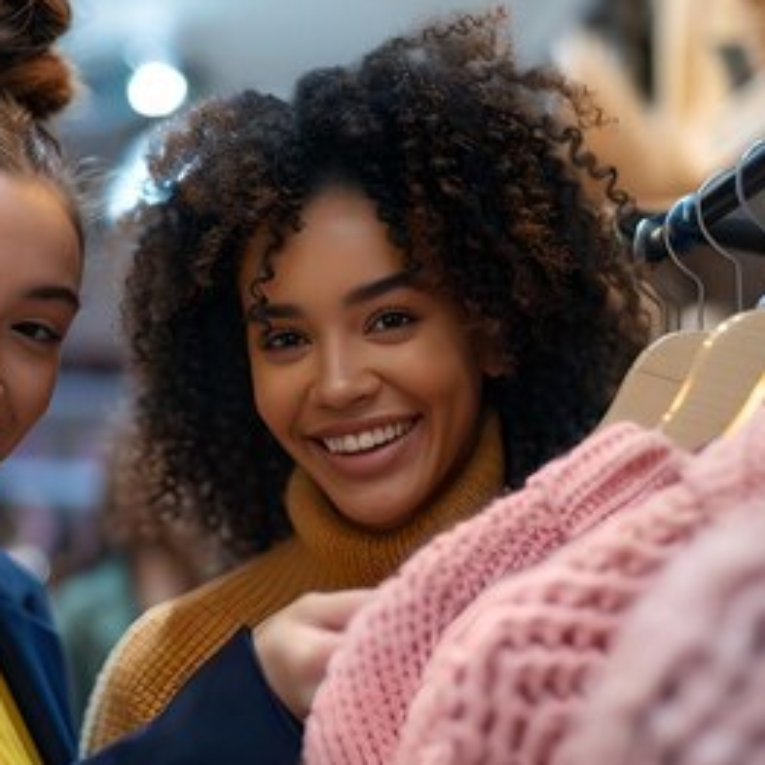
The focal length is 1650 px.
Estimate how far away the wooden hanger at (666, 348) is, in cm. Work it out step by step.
Edges: (663, 209), (650, 423)
Physical size: about 12.4 cm
Size in the image = sqrt((663 - 650)^2 + (423 - 209)^2) = 214 px
Depth = focal length * physical size / size in the image = 1650 * 12.4 / 214 = 95.6 cm
